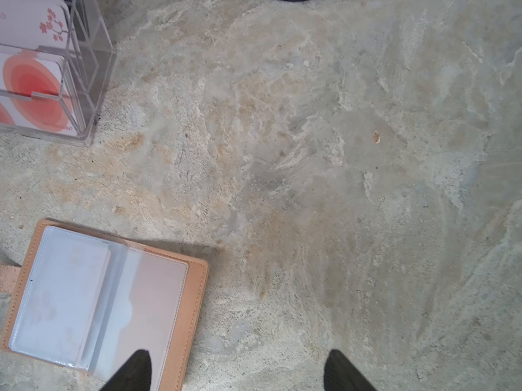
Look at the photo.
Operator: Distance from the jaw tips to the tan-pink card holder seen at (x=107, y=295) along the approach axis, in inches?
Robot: 4 in
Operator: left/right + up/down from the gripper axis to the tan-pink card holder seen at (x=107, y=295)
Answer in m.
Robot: 0.11 m to the left; 0.07 m down
